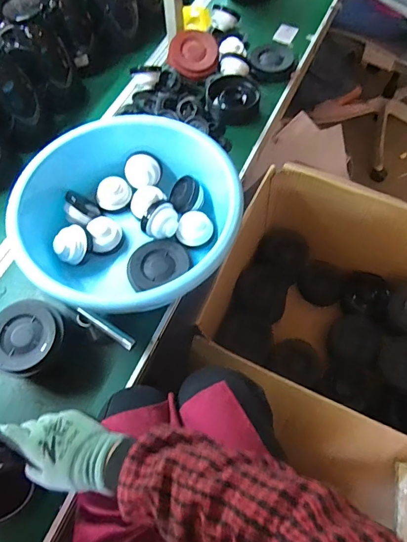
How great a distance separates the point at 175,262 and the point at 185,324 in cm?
18.2

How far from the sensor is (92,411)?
0.653 metres

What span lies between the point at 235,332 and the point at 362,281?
384 millimetres

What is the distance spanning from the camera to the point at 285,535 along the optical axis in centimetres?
28.5

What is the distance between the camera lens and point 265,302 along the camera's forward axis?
101.4 cm

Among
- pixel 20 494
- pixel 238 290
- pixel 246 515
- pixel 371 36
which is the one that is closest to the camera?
pixel 246 515

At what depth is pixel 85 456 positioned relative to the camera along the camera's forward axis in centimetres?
43.9

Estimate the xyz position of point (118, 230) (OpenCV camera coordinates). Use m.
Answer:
(-0.163, -0.077, 0.756)

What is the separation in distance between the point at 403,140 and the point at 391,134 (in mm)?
55

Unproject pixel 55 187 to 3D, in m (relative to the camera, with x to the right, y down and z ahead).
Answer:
(-0.275, -0.154, 0.729)

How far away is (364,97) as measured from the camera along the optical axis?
60.52 inches

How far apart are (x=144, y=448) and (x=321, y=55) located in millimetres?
1525

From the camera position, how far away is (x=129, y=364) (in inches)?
27.07

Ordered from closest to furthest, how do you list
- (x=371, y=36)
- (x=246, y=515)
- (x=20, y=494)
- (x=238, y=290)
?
1. (x=246, y=515)
2. (x=20, y=494)
3. (x=238, y=290)
4. (x=371, y=36)

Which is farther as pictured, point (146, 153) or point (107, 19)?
point (107, 19)

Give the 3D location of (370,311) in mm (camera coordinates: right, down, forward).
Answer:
(459, 112, 1085)

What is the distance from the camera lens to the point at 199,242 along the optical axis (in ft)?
2.471

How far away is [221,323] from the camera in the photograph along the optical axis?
1.068m

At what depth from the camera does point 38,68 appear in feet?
2.617

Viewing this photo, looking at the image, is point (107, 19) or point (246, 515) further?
point (107, 19)

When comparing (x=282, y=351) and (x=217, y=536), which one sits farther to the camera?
(x=282, y=351)

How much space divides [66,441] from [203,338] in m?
0.343

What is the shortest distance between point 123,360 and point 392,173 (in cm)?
149.2
